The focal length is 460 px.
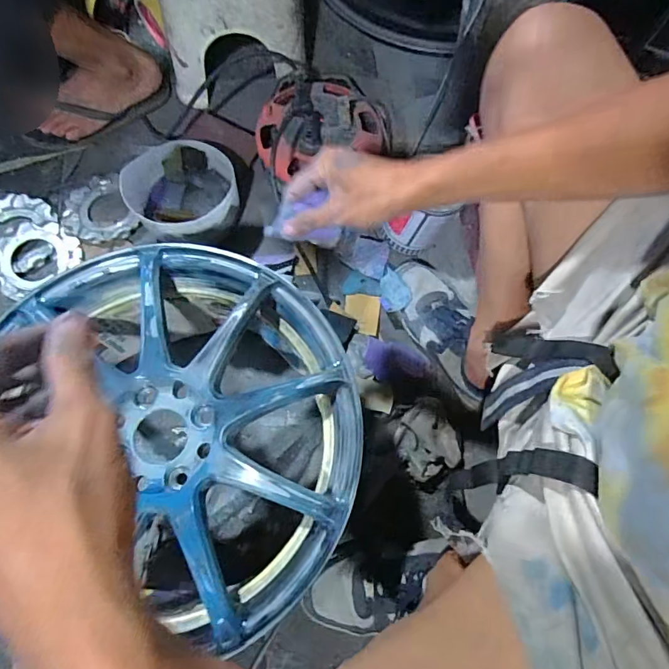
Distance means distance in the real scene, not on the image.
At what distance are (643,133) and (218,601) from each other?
516 mm

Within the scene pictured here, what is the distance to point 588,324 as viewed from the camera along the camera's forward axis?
43.6 centimetres

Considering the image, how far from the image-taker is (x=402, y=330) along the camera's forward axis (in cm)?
74.0

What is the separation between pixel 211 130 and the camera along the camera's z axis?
0.780 metres

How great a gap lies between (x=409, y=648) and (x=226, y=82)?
2.874ft

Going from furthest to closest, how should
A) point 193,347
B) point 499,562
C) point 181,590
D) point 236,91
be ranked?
point 236,91 → point 193,347 → point 181,590 → point 499,562

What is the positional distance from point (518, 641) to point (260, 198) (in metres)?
0.718

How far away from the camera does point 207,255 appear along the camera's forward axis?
0.548 metres

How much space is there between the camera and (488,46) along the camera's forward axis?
625mm

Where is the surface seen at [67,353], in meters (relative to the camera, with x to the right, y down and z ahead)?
(-0.125, 0.009, 0.216)

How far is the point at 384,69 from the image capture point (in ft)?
2.980

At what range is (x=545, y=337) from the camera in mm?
472

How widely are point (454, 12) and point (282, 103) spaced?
0.380 m

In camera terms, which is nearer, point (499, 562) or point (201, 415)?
point (499, 562)

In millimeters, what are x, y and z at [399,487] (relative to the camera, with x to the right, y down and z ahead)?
(94, 220, 666)

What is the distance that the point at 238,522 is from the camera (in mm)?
631

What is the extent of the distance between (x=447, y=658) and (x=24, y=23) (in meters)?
0.919

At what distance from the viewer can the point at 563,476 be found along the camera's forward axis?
0.356 metres

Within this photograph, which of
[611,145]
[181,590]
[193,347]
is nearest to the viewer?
[611,145]

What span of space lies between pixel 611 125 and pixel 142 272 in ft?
1.560

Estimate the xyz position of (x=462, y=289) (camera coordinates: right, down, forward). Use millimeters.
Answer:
(217, -77, 785)

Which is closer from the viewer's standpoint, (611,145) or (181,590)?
(611,145)

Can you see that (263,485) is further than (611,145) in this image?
Yes
